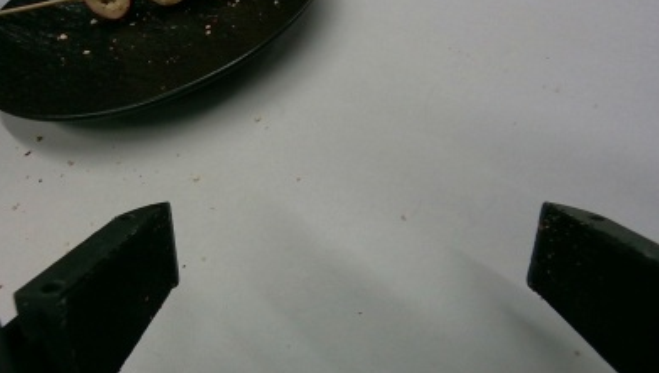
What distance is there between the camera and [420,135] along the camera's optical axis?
0.151 m

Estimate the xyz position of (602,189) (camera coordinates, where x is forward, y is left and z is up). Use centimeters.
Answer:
(12.6, -9.3, -0.1)

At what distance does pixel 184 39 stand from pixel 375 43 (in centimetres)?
10.5

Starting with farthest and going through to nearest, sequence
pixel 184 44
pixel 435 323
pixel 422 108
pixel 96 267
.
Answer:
pixel 184 44 → pixel 422 108 → pixel 435 323 → pixel 96 267

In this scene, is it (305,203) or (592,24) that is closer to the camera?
(305,203)

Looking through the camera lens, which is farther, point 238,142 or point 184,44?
point 184,44

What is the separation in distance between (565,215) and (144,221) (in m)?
0.088

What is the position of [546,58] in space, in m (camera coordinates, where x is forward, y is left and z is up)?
(0.166, -0.097, 0.058)

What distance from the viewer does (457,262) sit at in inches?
4.68

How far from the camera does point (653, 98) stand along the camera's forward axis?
0.145 metres

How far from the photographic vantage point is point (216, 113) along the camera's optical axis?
17.6 cm

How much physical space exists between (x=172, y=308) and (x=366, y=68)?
135 millimetres

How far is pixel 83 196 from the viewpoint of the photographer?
157 mm

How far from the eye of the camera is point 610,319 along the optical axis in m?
0.070

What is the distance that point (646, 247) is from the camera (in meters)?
0.066

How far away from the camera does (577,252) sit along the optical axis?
0.248 feet

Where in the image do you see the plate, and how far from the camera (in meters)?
(130, 61), 0.194 meters

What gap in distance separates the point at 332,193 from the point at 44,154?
0.148 m
